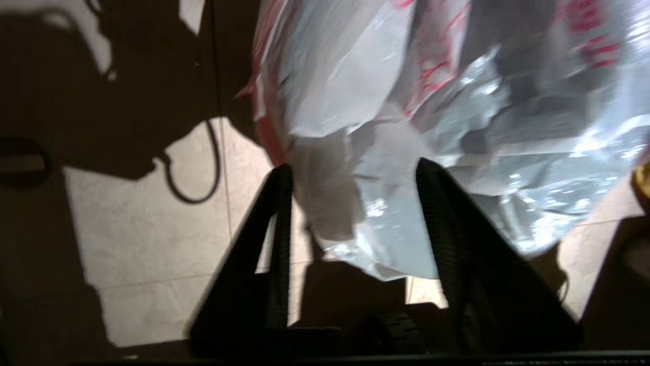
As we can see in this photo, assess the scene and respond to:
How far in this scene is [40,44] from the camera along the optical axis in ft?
1.105

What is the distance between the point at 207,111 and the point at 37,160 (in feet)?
0.646

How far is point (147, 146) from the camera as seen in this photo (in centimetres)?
40.0

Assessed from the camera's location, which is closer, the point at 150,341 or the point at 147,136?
the point at 147,136

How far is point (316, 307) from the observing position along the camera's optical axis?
0.558 meters

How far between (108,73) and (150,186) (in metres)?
0.137

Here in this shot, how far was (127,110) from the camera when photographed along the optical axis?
379 mm

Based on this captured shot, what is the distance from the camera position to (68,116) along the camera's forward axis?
366 mm

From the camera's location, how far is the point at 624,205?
67.1cm

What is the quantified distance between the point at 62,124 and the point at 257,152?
0.715 ft

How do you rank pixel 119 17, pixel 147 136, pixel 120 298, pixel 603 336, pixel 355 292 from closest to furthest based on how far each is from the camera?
pixel 119 17 → pixel 147 136 → pixel 120 298 → pixel 355 292 → pixel 603 336

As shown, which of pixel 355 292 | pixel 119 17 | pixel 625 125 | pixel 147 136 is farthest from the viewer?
pixel 355 292

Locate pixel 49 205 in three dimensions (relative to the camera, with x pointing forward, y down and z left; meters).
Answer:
(0.396, 0.020, 0.330)

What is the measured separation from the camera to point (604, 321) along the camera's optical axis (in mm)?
810

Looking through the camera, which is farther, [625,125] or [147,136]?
[147,136]

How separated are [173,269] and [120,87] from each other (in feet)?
0.818

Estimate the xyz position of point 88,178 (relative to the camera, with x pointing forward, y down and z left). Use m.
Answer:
(0.396, -0.013, 0.282)

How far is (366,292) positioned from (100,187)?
16.94 inches

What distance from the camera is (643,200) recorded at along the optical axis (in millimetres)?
676

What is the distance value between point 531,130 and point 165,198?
0.408m

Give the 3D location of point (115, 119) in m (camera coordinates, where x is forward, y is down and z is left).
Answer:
(0.380, -0.080, 0.240)

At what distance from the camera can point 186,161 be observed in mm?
419

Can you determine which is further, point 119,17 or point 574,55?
point 119,17
